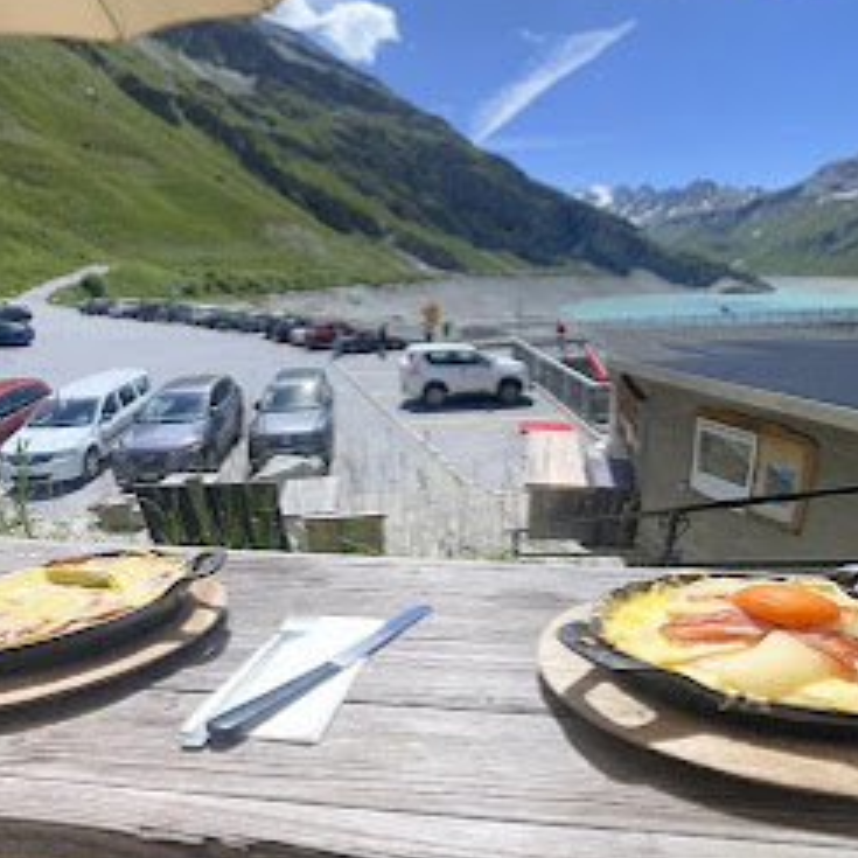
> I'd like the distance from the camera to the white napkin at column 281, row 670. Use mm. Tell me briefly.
595mm, roughly.
